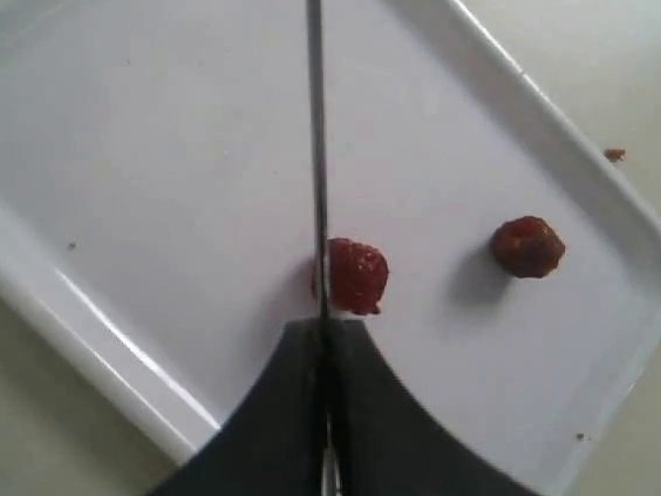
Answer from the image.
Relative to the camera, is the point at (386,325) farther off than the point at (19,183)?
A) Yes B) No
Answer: A
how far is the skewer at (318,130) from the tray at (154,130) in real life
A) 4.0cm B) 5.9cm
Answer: B
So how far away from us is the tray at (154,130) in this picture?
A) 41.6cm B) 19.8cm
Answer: B
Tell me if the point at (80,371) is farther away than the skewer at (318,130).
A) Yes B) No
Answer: B
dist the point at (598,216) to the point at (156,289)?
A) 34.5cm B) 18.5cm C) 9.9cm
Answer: B
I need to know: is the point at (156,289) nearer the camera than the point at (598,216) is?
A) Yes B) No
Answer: A
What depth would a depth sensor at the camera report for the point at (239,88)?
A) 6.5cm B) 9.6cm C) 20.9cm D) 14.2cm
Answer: C
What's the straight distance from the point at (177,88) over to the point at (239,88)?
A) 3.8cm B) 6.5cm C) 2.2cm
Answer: C
